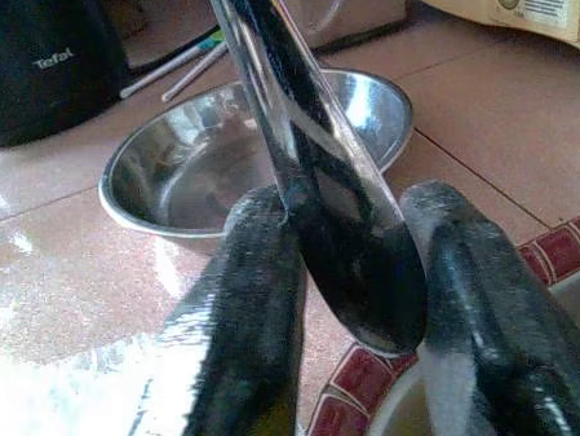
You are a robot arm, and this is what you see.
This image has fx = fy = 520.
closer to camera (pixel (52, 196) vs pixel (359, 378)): Pixel (359, 378)
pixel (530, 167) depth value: 9.6 inches
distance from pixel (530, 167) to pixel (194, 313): 8.8 inches
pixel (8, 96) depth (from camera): 15.4 inches
